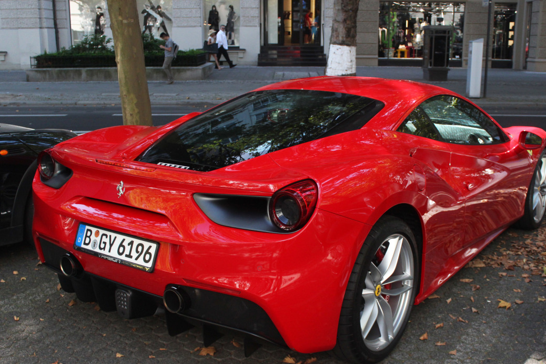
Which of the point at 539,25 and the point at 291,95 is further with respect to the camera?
the point at 539,25

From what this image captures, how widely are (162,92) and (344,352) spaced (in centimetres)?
1508

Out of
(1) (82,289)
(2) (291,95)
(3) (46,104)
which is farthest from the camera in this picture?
(3) (46,104)

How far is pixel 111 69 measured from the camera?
20.0 m

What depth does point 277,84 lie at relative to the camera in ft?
13.6

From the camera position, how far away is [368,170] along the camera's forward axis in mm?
2797

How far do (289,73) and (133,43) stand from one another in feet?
53.1

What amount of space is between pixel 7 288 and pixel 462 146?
3186 mm

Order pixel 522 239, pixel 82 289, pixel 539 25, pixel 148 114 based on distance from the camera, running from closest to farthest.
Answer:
pixel 82 289
pixel 522 239
pixel 148 114
pixel 539 25

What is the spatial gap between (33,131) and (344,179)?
308cm

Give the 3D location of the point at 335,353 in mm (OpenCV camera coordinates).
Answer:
(298, 819, 2759)

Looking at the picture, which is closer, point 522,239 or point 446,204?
point 446,204

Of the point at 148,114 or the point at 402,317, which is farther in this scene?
the point at 148,114

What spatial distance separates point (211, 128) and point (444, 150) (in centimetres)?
142

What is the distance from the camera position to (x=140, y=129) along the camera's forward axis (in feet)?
13.0

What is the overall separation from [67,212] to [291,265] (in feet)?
4.08

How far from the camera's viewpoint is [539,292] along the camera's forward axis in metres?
3.83

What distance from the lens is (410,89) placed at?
3.77m

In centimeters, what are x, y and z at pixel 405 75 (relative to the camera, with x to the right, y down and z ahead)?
(505, -406, 2211)

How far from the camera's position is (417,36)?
26718 millimetres

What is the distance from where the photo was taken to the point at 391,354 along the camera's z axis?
3.08 meters

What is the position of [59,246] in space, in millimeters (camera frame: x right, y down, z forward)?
(-1101, 336, 3038)

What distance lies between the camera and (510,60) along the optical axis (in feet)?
87.6
